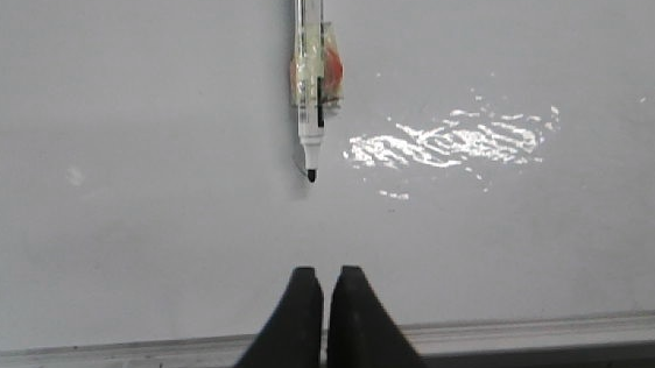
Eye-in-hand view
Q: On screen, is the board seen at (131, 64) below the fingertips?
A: no
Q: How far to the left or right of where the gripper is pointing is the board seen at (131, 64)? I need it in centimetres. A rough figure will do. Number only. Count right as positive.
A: -11
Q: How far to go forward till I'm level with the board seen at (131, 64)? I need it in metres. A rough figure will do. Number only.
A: 0.23
